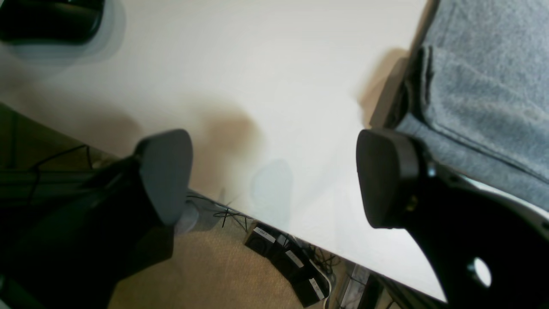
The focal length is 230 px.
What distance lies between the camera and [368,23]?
0.191 metres

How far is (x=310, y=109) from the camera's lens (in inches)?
7.50

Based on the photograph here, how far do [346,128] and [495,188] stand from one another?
0.126 m

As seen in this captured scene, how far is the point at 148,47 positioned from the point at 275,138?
12.6 cm

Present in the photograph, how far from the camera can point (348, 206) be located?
188mm

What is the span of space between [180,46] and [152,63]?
1.06 inches

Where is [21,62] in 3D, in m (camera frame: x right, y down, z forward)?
(-0.214, -0.079, 0.189)

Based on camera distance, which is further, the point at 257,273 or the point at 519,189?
the point at 257,273

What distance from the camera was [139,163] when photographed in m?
0.067

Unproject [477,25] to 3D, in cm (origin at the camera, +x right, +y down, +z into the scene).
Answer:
(16.1, -10.7, 18.6)

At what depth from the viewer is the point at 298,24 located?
19.4 cm

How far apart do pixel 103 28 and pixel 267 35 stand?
0.134m

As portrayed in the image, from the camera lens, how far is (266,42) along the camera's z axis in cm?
19.2

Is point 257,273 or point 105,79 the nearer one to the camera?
point 105,79

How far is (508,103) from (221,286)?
94.8 cm

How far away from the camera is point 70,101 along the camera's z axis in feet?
0.622

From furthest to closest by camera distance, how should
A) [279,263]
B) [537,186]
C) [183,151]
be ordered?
[279,263]
[537,186]
[183,151]

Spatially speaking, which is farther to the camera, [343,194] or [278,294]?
[278,294]

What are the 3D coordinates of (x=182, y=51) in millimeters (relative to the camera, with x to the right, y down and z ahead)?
(-78, -85, 188)

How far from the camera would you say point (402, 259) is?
0.614 feet

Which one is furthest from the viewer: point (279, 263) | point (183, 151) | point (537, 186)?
point (279, 263)

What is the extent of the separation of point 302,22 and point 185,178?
0.167 metres

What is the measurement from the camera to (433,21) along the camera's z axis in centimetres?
18.5
